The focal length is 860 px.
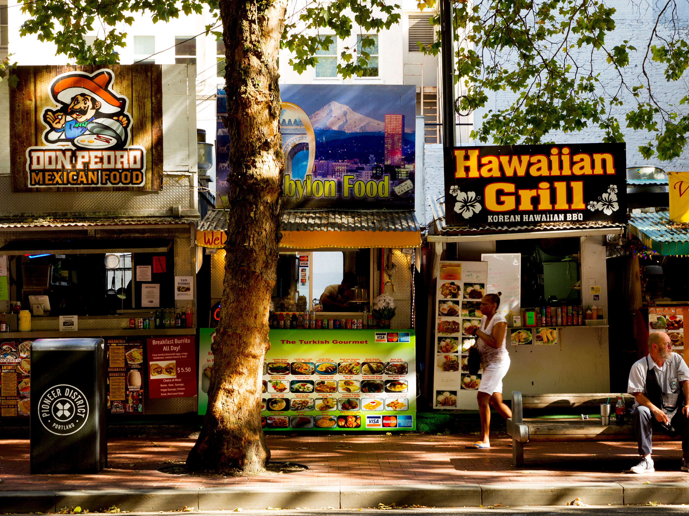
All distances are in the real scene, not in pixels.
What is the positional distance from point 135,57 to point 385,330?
18.9m

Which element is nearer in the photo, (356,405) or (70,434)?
(70,434)

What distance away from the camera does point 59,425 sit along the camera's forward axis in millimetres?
9290

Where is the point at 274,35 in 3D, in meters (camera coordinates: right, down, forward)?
(-0.77, -2.47, 9.61)

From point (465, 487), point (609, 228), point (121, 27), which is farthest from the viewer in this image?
point (121, 27)

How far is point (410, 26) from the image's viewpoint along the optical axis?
2961 cm

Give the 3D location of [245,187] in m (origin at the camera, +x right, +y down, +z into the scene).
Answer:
(-1.08, -0.77, 9.48)

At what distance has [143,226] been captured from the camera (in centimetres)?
1241

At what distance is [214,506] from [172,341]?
185 inches

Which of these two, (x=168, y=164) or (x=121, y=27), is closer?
(x=168, y=164)

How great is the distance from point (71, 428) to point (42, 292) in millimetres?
4323

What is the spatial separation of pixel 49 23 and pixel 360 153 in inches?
216

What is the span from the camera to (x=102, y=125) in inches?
510

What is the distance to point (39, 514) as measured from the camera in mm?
8042

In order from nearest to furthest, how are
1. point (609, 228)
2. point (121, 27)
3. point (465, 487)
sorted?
point (465, 487) < point (609, 228) < point (121, 27)

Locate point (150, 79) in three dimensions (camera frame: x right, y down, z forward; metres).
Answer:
(-2.91, -2.68, 13.03)

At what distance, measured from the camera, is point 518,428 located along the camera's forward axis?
30.9 feet

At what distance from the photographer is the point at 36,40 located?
2792cm

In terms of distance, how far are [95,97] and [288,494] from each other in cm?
736

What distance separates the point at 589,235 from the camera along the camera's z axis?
12.8m

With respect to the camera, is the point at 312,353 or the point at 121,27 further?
the point at 121,27

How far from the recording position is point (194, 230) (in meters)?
12.8

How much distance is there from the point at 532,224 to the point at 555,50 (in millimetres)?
15392
